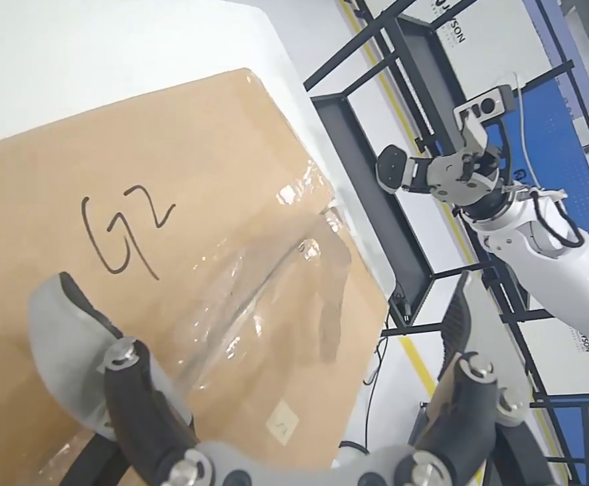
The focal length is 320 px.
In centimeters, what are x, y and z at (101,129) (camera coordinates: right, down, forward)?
(-8.3, -4.9, 13.9)

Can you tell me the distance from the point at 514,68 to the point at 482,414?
299.7 cm

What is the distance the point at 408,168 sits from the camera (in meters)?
0.406

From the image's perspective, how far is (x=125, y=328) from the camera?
0.128 m

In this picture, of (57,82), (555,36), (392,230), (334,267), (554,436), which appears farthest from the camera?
(554,436)

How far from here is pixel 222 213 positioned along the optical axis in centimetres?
17.8

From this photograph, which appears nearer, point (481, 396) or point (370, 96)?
point (481, 396)

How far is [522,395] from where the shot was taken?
0.258 ft

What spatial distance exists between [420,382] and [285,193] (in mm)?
1803

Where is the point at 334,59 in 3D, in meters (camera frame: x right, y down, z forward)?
(0.095, -0.438, 0.770)

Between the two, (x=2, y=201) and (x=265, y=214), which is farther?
(x=265, y=214)

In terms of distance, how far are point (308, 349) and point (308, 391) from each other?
2.5cm

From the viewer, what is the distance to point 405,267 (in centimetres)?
112.0

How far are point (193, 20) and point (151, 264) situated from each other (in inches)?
17.70

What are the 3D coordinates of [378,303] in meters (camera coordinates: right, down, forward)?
(0.075, 0.054, 0.279)

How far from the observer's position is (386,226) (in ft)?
3.675

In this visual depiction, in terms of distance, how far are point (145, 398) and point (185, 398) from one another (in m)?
0.075

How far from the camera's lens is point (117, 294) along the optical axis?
129 millimetres

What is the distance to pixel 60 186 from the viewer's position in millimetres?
125

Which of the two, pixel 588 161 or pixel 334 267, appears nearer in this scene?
pixel 334 267

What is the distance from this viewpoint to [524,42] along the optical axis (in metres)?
2.161

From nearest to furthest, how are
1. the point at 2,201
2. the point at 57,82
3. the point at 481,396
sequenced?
the point at 481,396 → the point at 2,201 → the point at 57,82

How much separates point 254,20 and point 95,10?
0.289m
